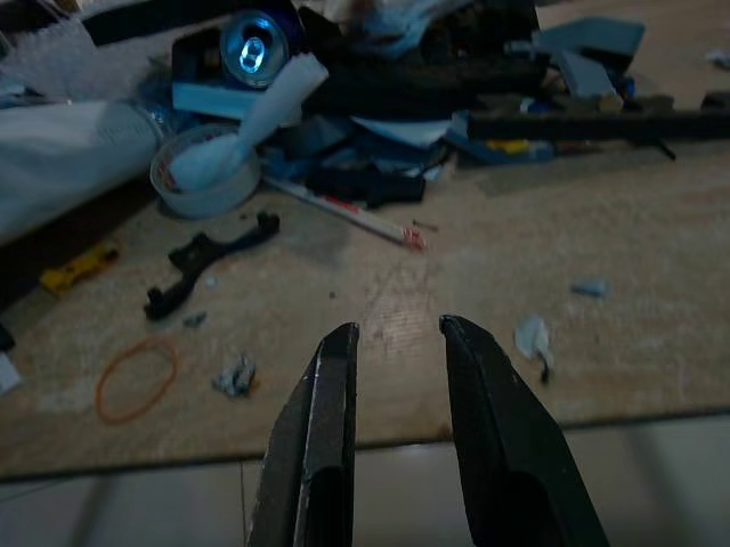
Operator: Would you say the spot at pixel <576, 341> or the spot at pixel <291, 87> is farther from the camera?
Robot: spot at pixel <291, 87>
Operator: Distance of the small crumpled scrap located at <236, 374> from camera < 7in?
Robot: Nope.
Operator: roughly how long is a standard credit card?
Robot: A standard credit card is about 8.6 cm long.
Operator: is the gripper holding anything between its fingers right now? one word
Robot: No
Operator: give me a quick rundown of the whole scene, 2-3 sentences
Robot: A dim, cluttered tabletop with a wood-like surface is seen from above, with two dark gripper fingers reaching in from the bottom. The back is piled with mixed items, including a drink can, a roll of tape and various dark and pale pieces. Closer to the front edge there are small loose bits, an orange loop and a curved black part, with a pale tiled floor below.
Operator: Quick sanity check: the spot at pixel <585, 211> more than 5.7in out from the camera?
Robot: Yep.
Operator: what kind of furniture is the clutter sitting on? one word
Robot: Table
